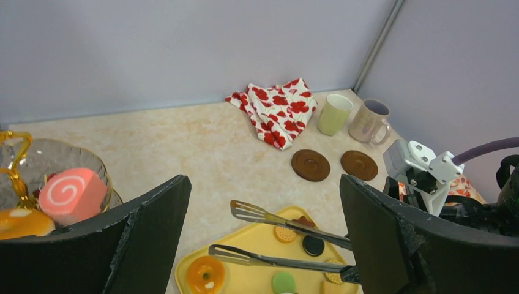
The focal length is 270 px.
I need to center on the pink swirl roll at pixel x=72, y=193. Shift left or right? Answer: Confirmed: left.
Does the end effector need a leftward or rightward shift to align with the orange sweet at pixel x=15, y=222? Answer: That's left.
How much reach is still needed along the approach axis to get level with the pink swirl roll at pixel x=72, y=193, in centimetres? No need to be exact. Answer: Around 6 centimetres to go.
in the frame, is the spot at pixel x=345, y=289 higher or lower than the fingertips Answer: In the frame, the spot at pixel x=345, y=289 appears lower than the fingertips.
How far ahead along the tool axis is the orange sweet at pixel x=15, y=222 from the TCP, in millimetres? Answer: 23 millimetres from the fingertips.
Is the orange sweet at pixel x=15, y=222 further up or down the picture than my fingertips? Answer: In the picture, the orange sweet at pixel x=15, y=222 appears further down.
